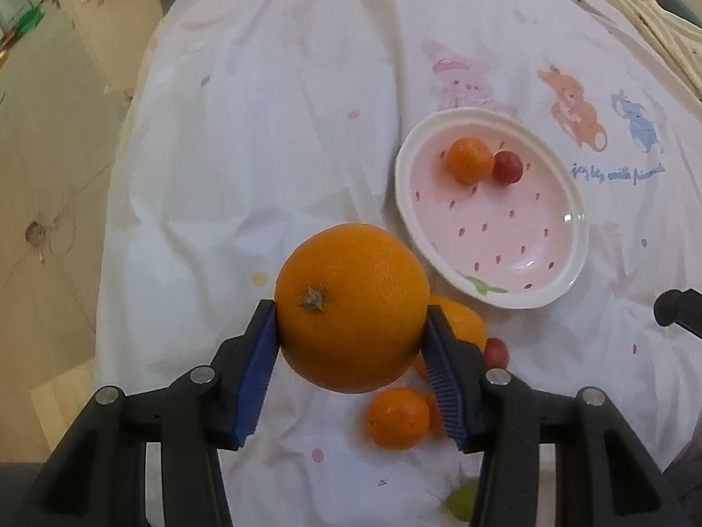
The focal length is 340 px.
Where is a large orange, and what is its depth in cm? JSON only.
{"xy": [351, 295], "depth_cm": 10.0}
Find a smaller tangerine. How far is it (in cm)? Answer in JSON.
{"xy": [397, 414], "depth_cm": 18.2}
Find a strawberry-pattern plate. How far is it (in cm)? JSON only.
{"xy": [510, 246], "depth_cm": 28.2}
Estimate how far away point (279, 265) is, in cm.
22.6
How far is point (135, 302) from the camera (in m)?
0.200
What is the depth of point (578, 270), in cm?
25.0
